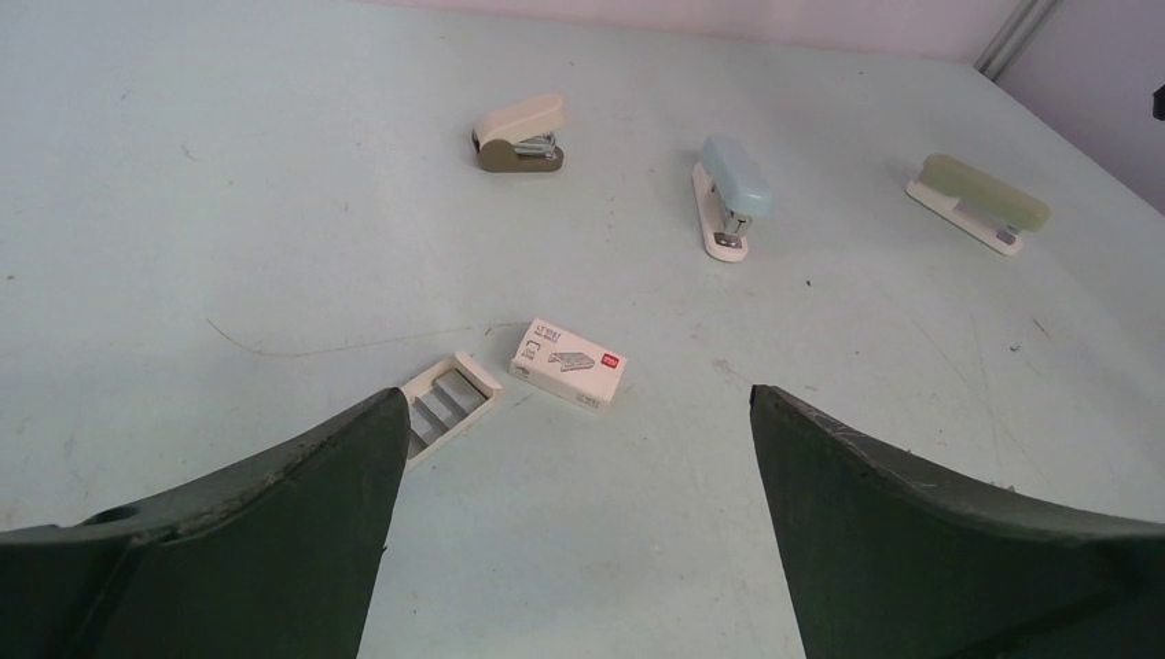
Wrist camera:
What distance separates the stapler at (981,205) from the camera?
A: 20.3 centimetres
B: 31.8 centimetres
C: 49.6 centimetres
C
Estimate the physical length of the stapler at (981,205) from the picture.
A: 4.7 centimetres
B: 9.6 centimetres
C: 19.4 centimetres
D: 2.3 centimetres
B
